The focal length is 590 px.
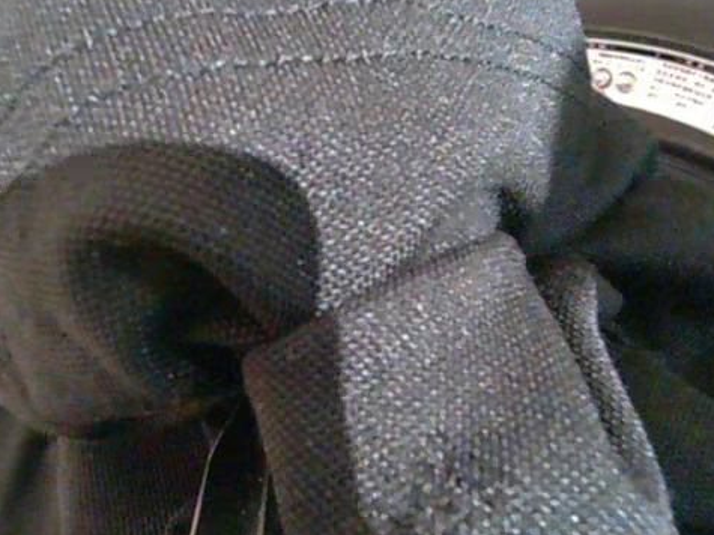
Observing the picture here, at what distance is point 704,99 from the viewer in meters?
0.22

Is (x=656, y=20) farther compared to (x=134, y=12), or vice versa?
(x=656, y=20)

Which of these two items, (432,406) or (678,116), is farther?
(678,116)

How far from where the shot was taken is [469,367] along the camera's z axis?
64mm

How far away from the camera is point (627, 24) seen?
226mm

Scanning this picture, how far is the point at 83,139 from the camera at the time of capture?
63 millimetres

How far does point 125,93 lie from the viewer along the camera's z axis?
0.06m

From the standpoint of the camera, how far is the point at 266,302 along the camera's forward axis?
0.06 meters

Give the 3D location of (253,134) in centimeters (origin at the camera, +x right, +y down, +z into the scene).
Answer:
(-1.1, -1.4, 6.3)

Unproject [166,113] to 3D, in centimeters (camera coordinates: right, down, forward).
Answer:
(-2.1, -1.7, 6.3)

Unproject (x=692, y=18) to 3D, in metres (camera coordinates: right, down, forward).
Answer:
(0.119, -0.088, 0.211)

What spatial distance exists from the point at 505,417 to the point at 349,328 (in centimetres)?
1.9

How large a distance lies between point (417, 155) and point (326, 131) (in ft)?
0.04

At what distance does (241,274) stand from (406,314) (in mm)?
18

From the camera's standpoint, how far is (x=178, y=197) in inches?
2.35

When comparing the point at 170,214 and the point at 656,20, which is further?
the point at 656,20

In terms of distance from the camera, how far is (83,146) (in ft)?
0.20

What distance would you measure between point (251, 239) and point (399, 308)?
0.02m

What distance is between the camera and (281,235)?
6.2 cm
